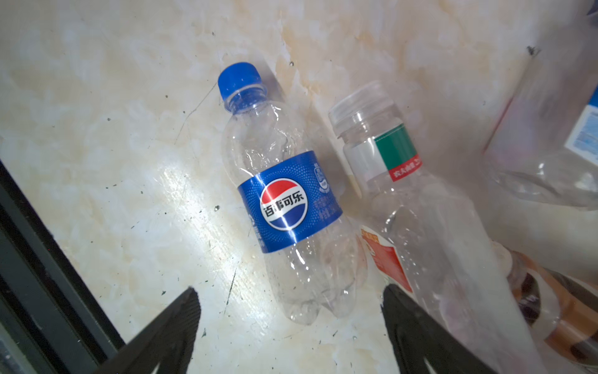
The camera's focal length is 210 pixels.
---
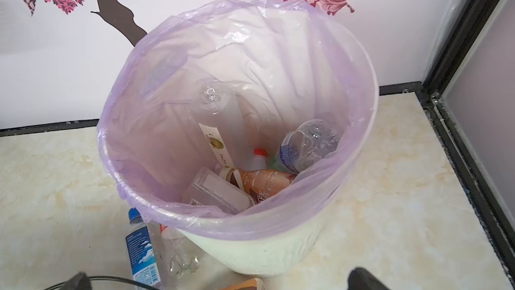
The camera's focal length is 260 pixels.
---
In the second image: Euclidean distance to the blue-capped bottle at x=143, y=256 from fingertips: 382mm.
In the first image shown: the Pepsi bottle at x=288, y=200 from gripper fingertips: 44mm.
